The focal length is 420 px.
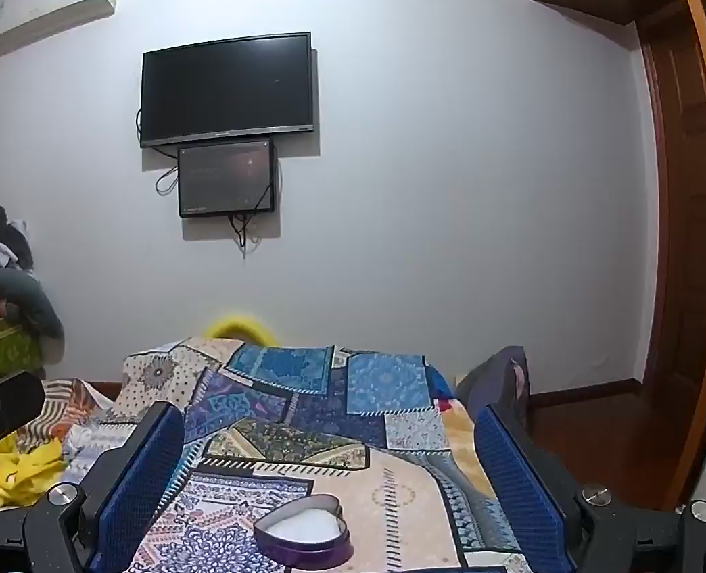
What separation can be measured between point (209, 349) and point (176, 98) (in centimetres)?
110.5

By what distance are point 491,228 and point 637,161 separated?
98.6cm

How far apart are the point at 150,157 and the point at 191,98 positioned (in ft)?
1.026

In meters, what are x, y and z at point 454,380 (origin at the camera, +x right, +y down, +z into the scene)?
(0.467, 0.425, 1.835)

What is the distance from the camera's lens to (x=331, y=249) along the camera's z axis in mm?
1703

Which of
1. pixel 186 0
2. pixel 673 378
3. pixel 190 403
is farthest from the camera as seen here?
pixel 673 378

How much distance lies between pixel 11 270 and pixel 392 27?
1991mm

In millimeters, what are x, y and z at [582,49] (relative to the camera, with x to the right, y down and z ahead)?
(1185, -1203, 1639)

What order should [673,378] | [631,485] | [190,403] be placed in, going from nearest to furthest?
1. [190,403]
2. [631,485]
3. [673,378]

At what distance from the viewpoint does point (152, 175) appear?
1595mm

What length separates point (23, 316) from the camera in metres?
1.455

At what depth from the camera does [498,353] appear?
169.1 centimetres

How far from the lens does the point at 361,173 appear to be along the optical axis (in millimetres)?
1663

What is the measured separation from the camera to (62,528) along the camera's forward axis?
57 mm

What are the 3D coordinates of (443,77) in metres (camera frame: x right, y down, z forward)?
(0.401, -0.904, 1.622)

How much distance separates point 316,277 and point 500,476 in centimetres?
163.4

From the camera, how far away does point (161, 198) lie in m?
1.614

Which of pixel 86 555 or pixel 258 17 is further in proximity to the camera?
pixel 258 17

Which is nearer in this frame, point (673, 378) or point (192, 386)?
point (192, 386)

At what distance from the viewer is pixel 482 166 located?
1.696 meters

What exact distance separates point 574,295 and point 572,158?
25.75 inches

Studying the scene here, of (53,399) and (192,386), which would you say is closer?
(192,386)

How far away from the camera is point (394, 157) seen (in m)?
1.662
